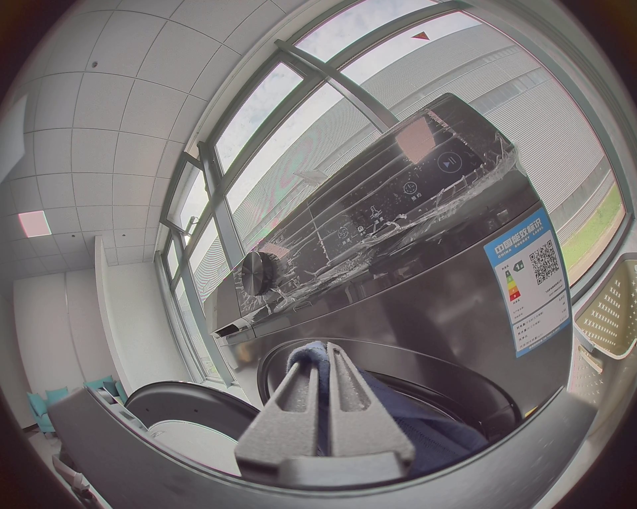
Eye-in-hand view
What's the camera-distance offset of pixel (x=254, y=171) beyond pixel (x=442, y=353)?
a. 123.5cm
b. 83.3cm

a

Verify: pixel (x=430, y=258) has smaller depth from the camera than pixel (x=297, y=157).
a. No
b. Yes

b

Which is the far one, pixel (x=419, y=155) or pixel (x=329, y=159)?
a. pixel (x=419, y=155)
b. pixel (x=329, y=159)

b

